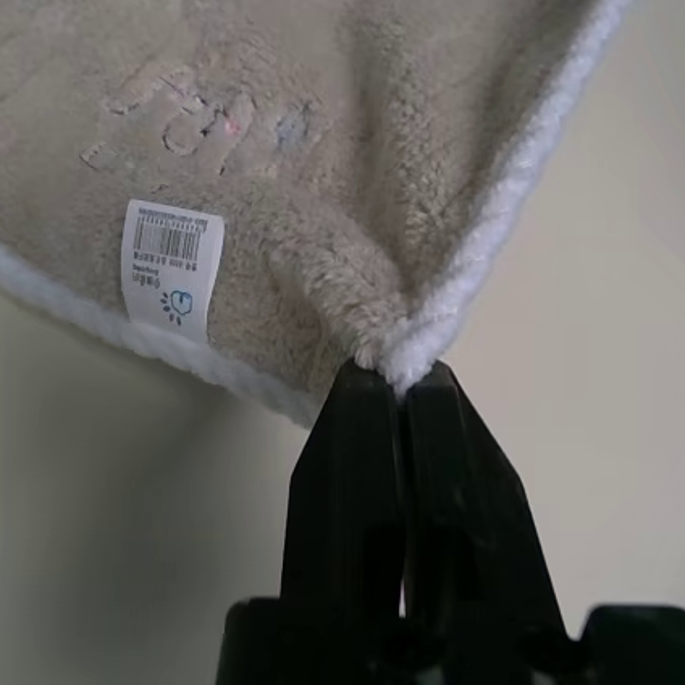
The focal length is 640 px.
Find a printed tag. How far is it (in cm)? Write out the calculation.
Position in the image: (170, 275)
Opposite edges: (158, 327), (178, 207)
Size in pixels = √((178 - 158)² + (327 - 207)²) = 122 px
True size ≈ 3.0 cm
Depth = focal length · true size / size in pixels = 640 · 3.0 / 122 = 15.7 cm
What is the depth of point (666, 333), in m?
0.241
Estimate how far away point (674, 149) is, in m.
0.253
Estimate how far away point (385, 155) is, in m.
0.161
